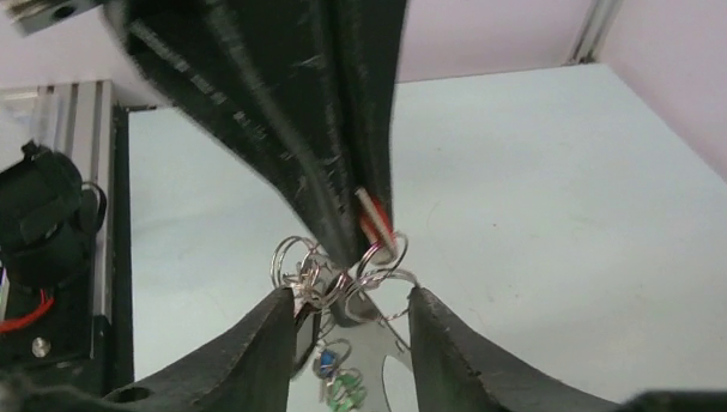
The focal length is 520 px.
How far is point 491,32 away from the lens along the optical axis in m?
0.806

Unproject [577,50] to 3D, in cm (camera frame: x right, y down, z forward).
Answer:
(35.2, -25.4, 86.8)

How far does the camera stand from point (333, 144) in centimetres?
10.8

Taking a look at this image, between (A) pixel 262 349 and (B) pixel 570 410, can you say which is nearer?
(B) pixel 570 410

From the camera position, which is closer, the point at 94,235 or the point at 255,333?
the point at 255,333

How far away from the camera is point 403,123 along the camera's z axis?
677 millimetres

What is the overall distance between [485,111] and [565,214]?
0.637 ft

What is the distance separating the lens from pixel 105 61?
2.205 feet

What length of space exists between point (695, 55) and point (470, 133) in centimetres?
31.0

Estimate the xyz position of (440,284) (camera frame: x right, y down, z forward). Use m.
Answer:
(0.075, 0.078, 0.507)

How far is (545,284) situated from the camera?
0.519 meters

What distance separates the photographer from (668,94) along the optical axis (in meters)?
0.730

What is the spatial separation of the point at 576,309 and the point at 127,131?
55.6 centimetres

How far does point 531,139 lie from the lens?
0.678 metres

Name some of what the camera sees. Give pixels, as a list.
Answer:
- keyring [326, 364]

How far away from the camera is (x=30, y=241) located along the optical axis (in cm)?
39.2

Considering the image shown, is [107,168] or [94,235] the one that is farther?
[107,168]

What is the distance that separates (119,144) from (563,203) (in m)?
0.529
